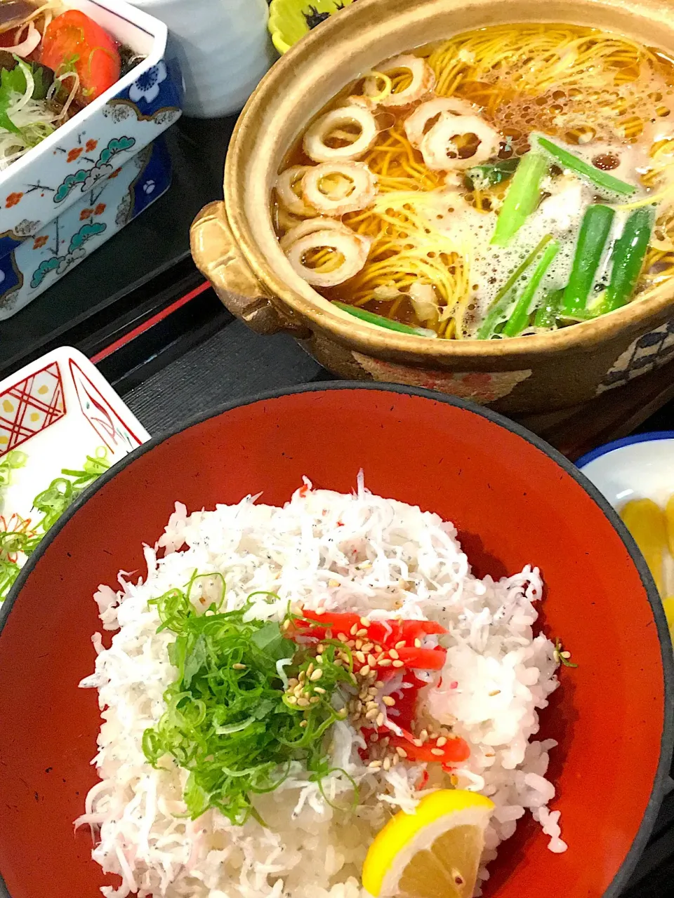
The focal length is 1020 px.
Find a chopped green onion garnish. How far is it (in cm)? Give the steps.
Location: (240, 703)
Edges: (211, 576), (258, 818)
Size in pixels = sqrt((258 - 211)**2 + (818 - 576)**2) = 247 px
Real size ~ 5.5 cm
Distance from the camera = focal length * real size / size in pixels = 1020 * 5.5 / 247 = 22.7 cm
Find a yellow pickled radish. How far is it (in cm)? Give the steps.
Location: (648, 533)
Edges: (637, 499), (661, 593)
Size in pixels = sqrt((661 - 637)**2 + (593 - 499)**2) = 97 px
Real size ~ 2.8 cm
Distance from the camera = focal length * real size / size in pixels = 1020 * 2.8 / 97 = 29.4 cm
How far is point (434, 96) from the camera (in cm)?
33.7
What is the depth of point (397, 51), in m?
0.338
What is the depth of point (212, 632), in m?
0.235
